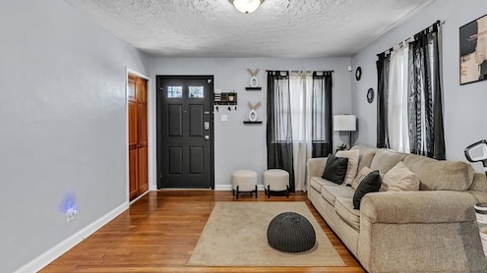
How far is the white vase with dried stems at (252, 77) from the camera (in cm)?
525.0
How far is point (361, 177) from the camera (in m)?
3.49
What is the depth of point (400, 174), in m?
2.62
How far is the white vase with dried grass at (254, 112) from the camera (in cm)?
526.6
